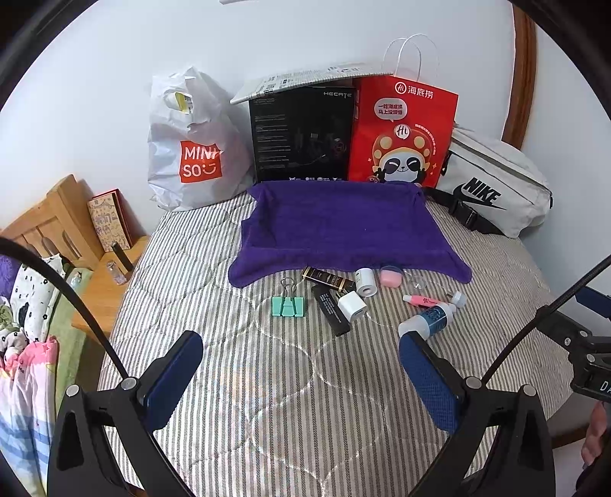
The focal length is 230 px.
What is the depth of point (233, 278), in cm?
33.3
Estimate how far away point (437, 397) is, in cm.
6.7
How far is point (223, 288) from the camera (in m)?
0.34
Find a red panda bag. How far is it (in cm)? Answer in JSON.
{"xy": [404, 119], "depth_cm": 38.2}
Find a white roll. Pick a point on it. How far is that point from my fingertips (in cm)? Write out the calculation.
Where the fingertips would meet: at (300, 326), depth ≈ 13.1 cm
White roll: at (366, 278), depth ≈ 31.3 cm
Forward = object depth - fingertip depth = 31.3 - 13.1 = 18.2 cm
Right of the fingertips ≈ 8.9 cm
Down from the fingertips ≈ -1.7 cm
Straight-line distance = sqrt(forward^2 + right^2 + down^2) = sqrt(18.2^2 + 8.9^2 + (-1.7)^2) = 20.3 cm
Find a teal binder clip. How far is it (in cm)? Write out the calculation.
Pixel: (287, 306)
Opposite edges: (272, 297), (302, 297)
Size in the image = 302 - 272 = 30 px
Physical size ≈ 4.0 cm
Distance = focal length * physical size / size in the image = 230 * 4.0 / 30 = 30.7 cm
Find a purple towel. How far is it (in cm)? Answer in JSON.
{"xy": [325, 225], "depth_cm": 41.9}
